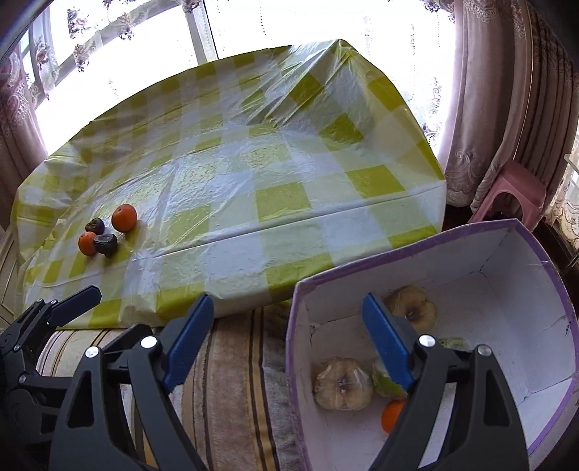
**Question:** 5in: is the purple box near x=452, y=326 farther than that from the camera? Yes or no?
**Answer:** Yes

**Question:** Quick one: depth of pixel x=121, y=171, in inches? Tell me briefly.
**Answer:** Looking through the camera, pixel x=121, y=171 is about 17.1in away.

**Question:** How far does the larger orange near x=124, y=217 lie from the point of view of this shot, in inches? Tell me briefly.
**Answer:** The camera depth at the larger orange near x=124, y=217 is 9.6in.

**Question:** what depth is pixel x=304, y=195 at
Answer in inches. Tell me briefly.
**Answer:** Pixel x=304, y=195 is at a depth of 9.7in.

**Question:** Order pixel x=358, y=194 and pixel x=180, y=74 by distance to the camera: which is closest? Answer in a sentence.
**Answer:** From the camera's viewpoint, the closer of pixel x=358, y=194 and pixel x=180, y=74 is pixel x=358, y=194.

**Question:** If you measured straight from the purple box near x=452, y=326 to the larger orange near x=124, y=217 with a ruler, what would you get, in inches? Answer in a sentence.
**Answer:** The purple box near x=452, y=326 and the larger orange near x=124, y=217 sit about 18.2in from each other.

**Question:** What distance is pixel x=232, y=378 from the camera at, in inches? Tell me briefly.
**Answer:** The distance between the lens and pixel x=232, y=378 is 5.8in.

